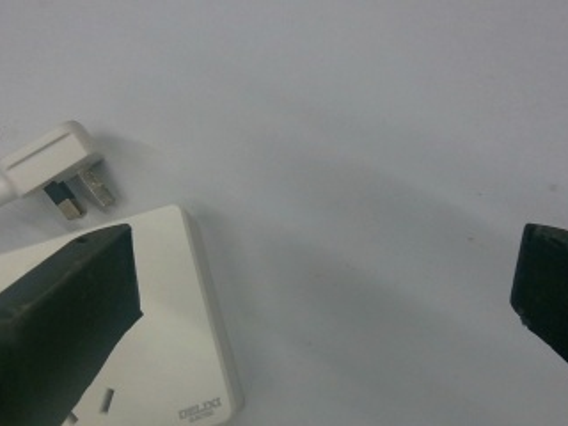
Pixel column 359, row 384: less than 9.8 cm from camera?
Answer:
no
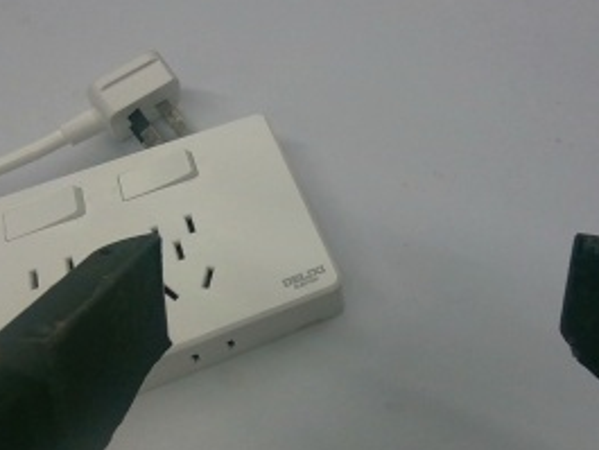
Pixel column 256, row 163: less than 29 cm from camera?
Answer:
yes
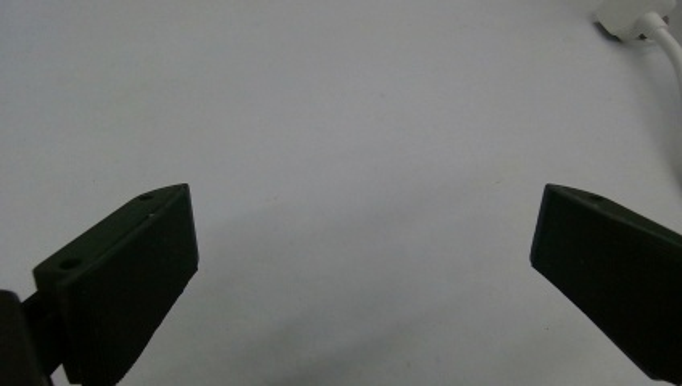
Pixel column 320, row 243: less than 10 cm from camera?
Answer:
no
